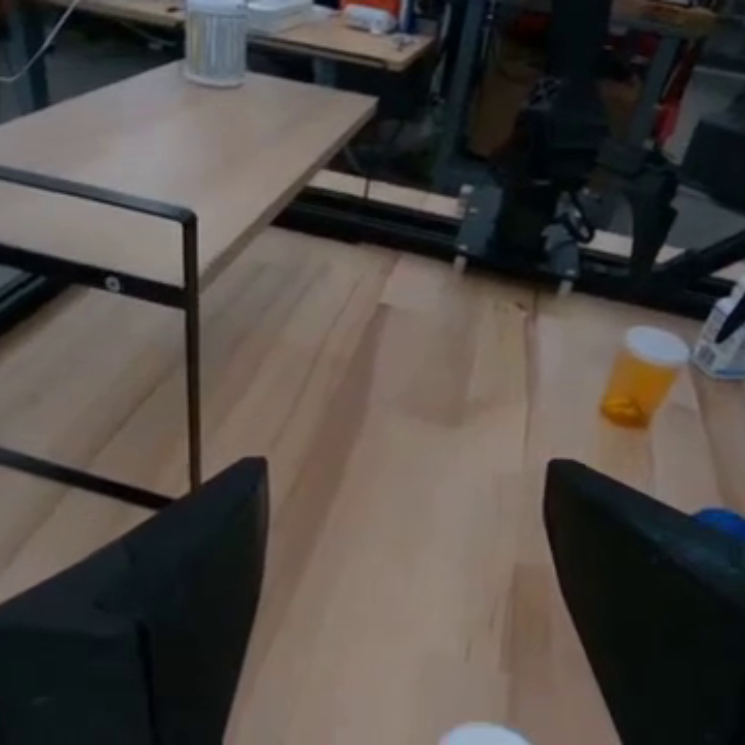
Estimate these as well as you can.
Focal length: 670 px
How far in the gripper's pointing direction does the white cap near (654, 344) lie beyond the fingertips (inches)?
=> 14.3 inches
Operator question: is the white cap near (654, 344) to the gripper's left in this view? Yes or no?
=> no
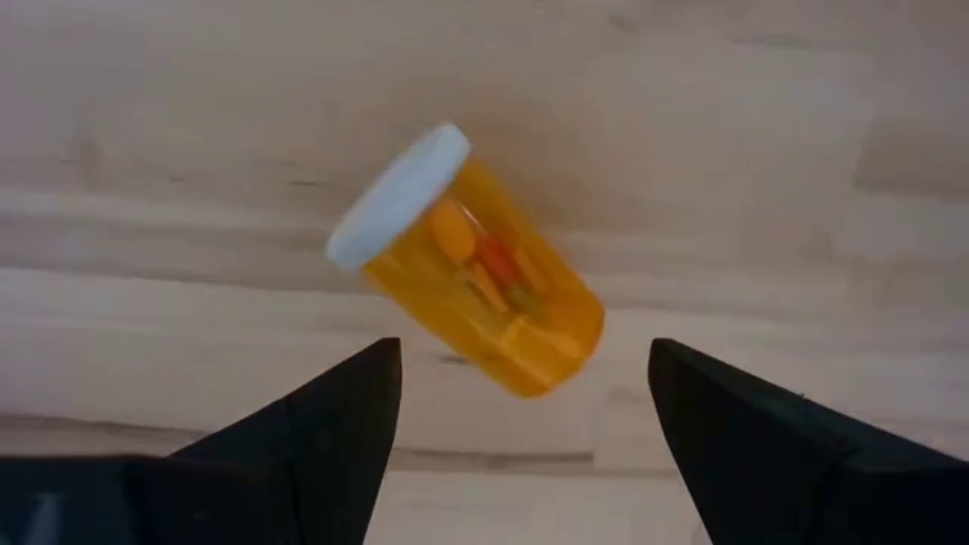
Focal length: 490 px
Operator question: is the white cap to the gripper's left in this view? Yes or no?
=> yes
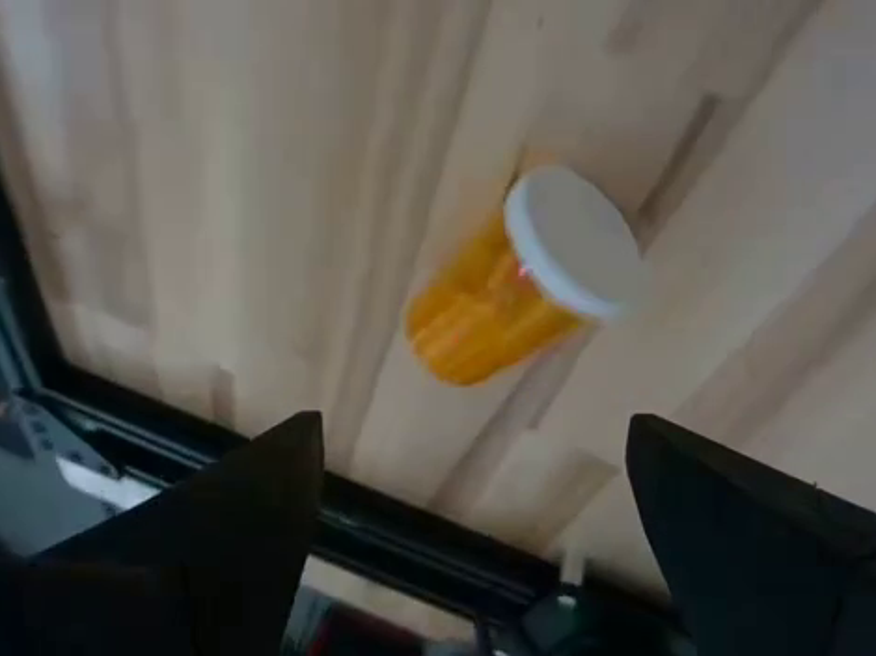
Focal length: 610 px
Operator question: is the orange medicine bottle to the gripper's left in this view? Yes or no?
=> no
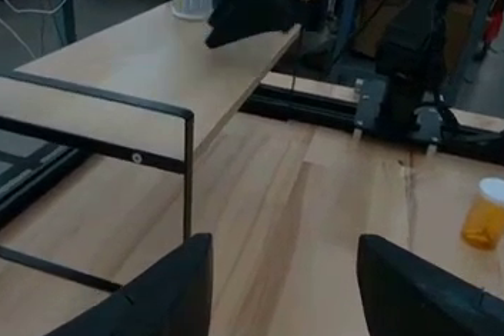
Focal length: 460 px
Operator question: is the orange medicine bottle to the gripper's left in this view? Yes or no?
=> no
